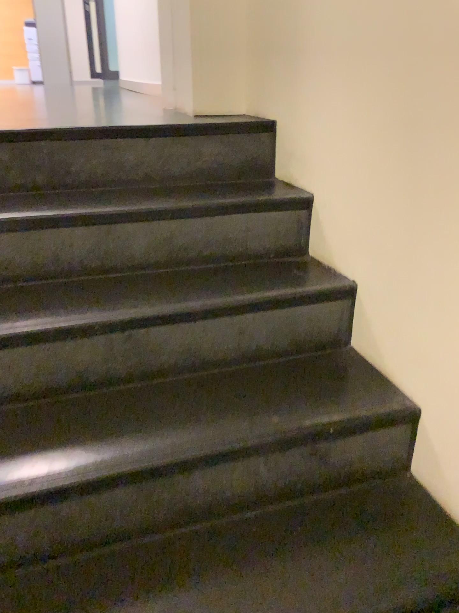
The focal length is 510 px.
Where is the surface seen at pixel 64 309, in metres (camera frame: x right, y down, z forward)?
(-0.36, 0.02, 1.12)

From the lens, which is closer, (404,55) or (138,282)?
(404,55)

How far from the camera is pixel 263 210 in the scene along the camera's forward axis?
1.36 meters

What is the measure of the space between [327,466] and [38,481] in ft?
1.82

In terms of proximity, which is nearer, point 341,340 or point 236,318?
point 236,318

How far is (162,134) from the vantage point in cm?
148

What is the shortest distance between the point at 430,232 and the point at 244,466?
0.56 meters

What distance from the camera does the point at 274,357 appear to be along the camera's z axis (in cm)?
122

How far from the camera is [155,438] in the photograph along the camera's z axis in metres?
0.97

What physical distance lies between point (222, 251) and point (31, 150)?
585mm

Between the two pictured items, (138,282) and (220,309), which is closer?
(220,309)

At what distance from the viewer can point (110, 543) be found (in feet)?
3.05

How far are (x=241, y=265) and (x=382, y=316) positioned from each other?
417mm

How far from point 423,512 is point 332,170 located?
791mm

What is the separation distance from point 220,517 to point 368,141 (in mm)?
832

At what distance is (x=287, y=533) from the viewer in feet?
3.16

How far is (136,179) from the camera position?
4.84 feet

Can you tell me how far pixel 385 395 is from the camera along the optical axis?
109cm

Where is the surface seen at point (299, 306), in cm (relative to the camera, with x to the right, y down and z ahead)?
(17, 2, 120)

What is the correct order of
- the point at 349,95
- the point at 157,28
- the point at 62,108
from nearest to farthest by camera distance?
the point at 349,95
the point at 157,28
the point at 62,108

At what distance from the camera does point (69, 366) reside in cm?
107

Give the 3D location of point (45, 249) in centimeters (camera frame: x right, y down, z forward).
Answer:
(-44, -12, 122)

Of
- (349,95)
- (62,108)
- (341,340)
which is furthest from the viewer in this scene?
(62,108)
